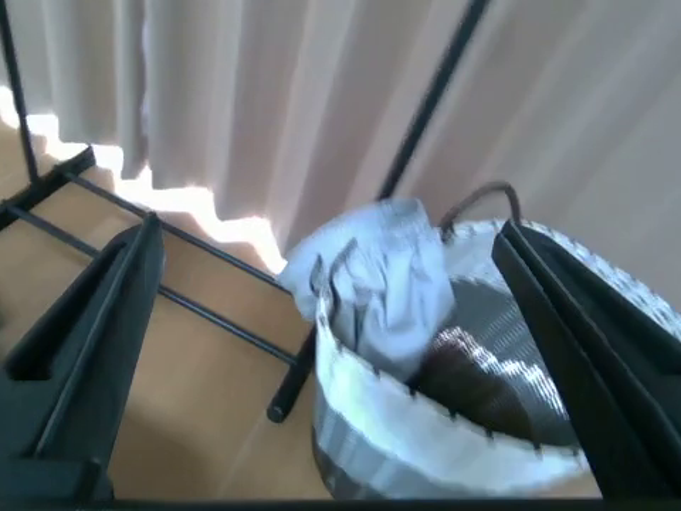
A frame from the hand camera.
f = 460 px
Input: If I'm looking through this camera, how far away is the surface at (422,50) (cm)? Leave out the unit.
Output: 74.7
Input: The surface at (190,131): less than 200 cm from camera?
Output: yes
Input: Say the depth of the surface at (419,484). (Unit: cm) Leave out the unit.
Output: 58.7
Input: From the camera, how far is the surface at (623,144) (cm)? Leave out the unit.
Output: 71.4
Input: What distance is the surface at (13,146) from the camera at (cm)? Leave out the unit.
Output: 112.6
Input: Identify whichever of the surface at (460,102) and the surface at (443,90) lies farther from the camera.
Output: surface at (460,102)
